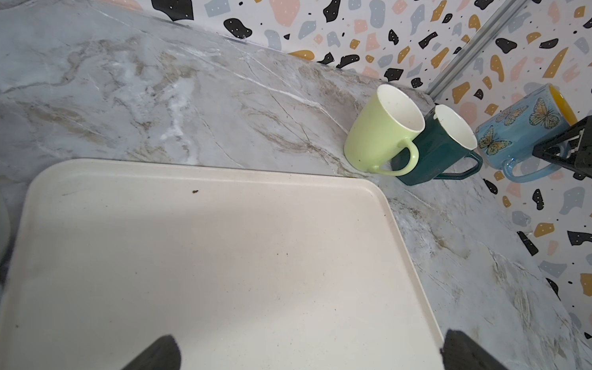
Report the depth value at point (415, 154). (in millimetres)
337 mm

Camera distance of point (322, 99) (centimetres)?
47.5 cm

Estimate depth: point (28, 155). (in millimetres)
238 mm

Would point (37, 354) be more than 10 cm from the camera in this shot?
Yes

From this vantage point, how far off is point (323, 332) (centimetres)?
25.7 cm

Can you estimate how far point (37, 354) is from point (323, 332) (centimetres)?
21.1 cm

